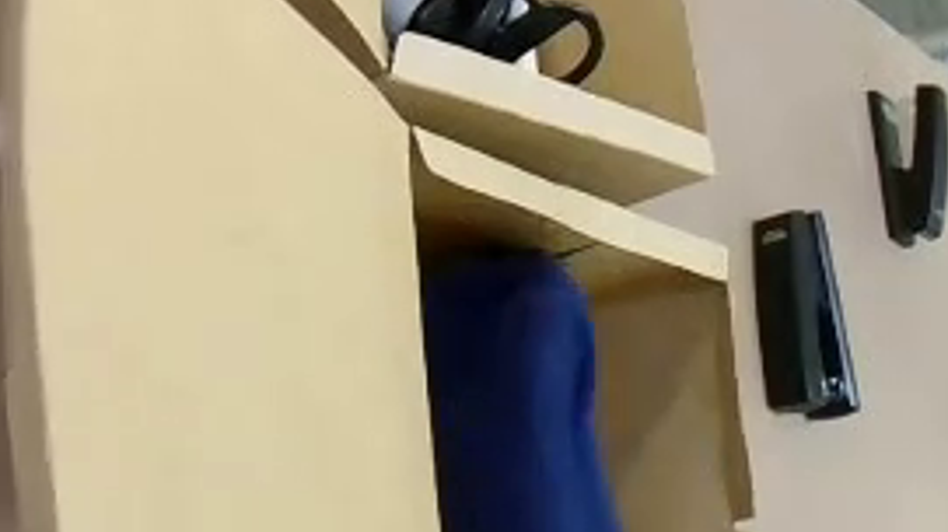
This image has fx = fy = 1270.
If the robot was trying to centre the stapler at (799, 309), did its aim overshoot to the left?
yes
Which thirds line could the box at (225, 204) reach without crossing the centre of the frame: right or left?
left
